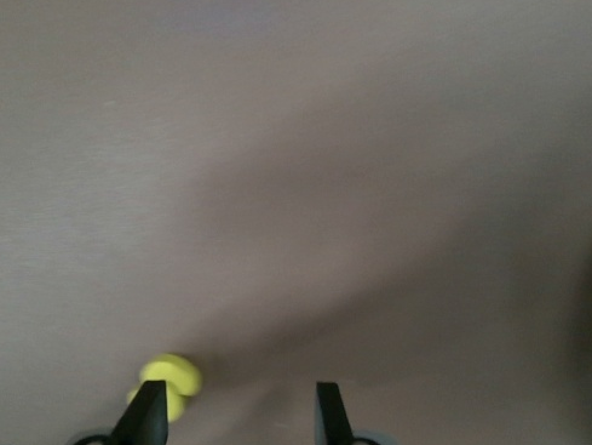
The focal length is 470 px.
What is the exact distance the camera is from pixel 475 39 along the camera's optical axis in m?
0.179

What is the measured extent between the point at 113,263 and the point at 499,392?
162 mm

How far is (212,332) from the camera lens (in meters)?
0.182

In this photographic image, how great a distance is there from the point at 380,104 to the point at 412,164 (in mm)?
25

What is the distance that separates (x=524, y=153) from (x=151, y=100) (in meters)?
0.143

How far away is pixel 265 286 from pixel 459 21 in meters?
0.123

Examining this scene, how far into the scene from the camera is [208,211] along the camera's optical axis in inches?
7.03

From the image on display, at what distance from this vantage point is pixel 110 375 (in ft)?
0.594

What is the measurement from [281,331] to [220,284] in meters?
0.030

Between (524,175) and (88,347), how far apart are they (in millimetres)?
182

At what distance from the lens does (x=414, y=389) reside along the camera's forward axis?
187 millimetres

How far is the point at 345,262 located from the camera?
182 millimetres

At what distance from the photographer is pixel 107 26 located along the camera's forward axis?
0.172 m

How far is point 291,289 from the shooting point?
18.2 centimetres

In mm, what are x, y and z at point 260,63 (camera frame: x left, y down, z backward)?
(13, -59, -176)

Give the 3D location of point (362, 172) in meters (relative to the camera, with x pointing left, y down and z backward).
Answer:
(-0.025, -0.019, -0.180)

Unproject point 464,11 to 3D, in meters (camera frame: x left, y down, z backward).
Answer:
(-0.062, -0.078, -0.178)

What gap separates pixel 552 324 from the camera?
0.613ft
